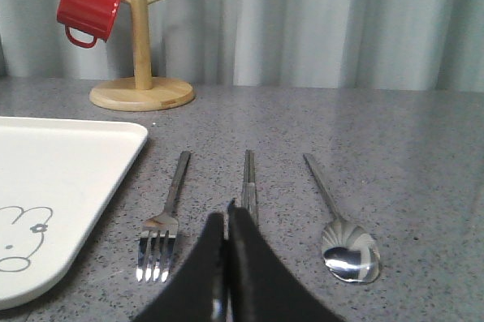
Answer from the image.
On which side, left or right, of the fingers is the steel fork @ x=157, y=235?
=> Left.
Which side would I find the white plate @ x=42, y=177 on relative to my fingers, left or right?
=> Left.
Forward gap along the gripper's axis between gripper tips and the white plate?
=> 0.218 meters.
Check: the spoon lies to the left of the end effector? Yes or no?
=> No.
